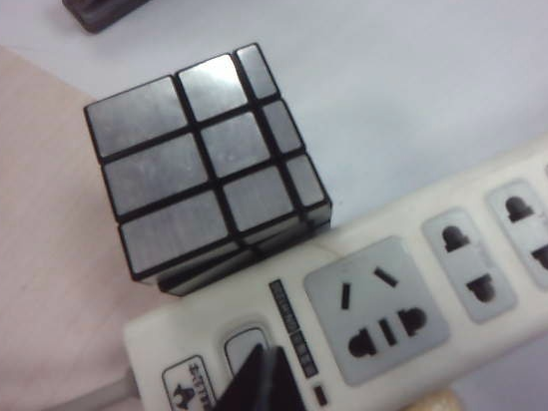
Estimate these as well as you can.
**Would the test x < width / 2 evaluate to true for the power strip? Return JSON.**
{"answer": "no"}

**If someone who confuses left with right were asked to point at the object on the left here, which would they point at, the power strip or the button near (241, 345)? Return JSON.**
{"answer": "the power strip"}

